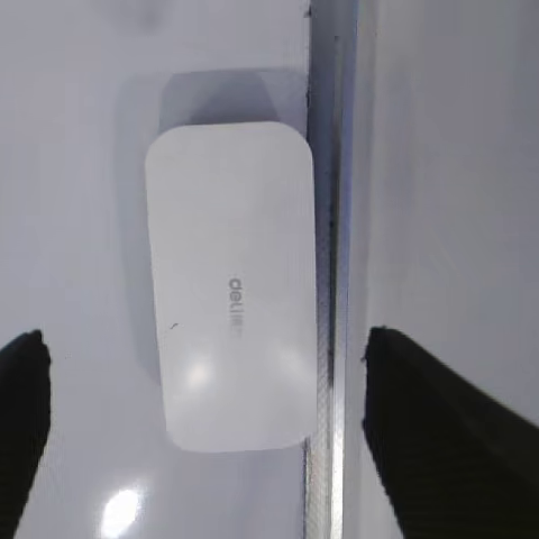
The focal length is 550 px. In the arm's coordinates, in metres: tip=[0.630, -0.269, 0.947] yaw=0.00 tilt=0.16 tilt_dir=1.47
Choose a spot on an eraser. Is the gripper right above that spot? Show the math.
Eraser: at (231, 286)
Spot straight below the gripper: (197, 247)
Gap right in the picture: about 0.014 m
Gap up in the picture: about -0.016 m
Picture right, in the arm's axes = (cos(yaw), sin(yaw)) = (cos(0.00), sin(0.00)) = (1.000, 0.000)
Picture up, in the arm's axes = (-sin(yaw), cos(yaw)) = (0.000, 1.000)
Move = gap right * picture right + gap up * picture up = 0.014 * (1.000, 0.000) + (-0.016) * (0.000, 1.000) = (0.014, -0.016) m
Goal = tip + move = (0.630, -0.269) + (0.014, -0.016) = (0.644, -0.285) m
Length of the move = sqrt(0.014^2 + (-0.016)^2) = 0.021 m
Lined up (within 0.02 m)? 0.021 >= 0.02, so no
